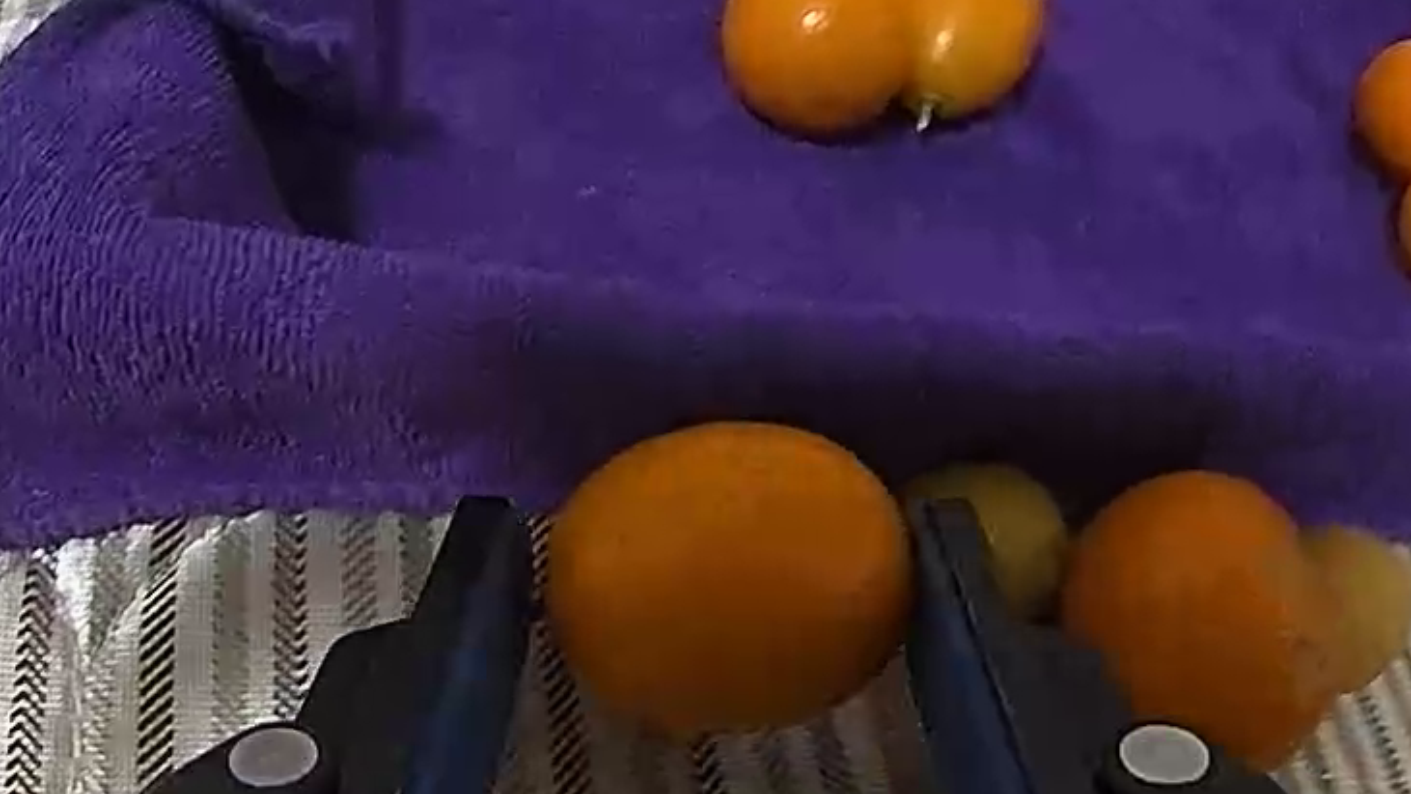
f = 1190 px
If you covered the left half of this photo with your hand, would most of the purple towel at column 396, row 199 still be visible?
no
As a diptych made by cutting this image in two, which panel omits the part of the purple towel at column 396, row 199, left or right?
right
